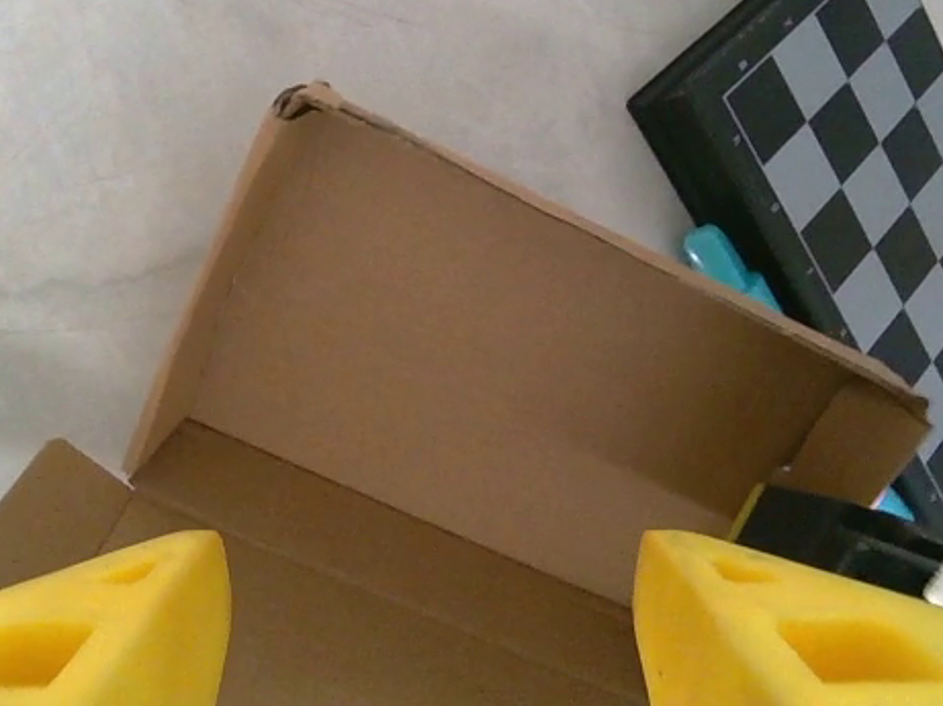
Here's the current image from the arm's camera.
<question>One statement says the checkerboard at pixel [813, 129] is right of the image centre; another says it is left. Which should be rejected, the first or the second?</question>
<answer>The second.</answer>
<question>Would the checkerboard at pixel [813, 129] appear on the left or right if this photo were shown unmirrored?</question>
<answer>Right.</answer>
